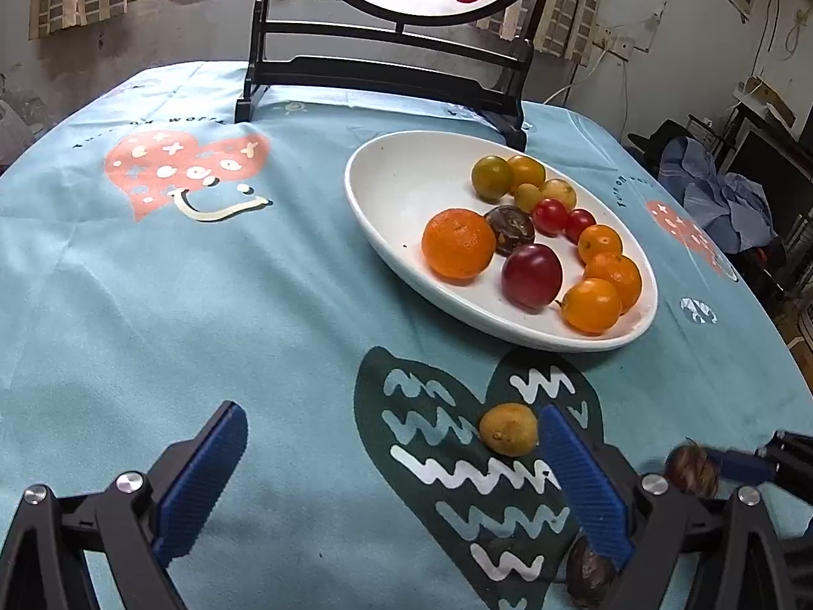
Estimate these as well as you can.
Scanning this photo from top to bottom, which do you reach first, the yellow-green fruit @ [506, 428] or the small orange fruit @ [458, 240]?
a) the small orange fruit
b) the yellow-green fruit
a
Towing the yellow-green fruit @ [506, 428] and the little red fruit @ [578, 218] away from the lens together, is the little red fruit @ [578, 218] the trailing one?
a) no
b) yes
a
If the gripper traveled in a straight line from the camera to each object, which trip would be shorter, the yellow-green fruit @ [506, 428] or the little red fruit @ [578, 218]?
a) the little red fruit
b) the yellow-green fruit
b
